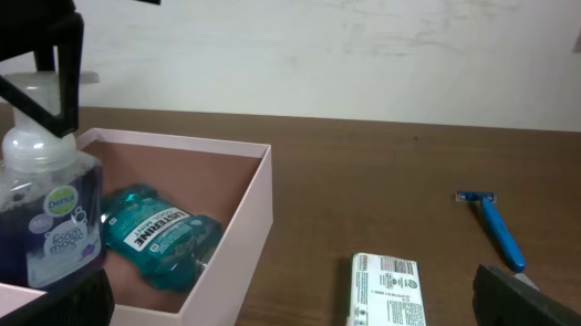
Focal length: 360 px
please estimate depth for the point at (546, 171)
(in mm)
482 millimeters
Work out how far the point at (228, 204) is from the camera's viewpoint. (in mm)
382 millimeters
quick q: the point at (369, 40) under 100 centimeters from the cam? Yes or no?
Yes
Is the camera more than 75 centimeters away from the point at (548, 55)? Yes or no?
No
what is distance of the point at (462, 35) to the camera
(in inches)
21.5 inches
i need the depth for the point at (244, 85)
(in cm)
62.1 centimeters
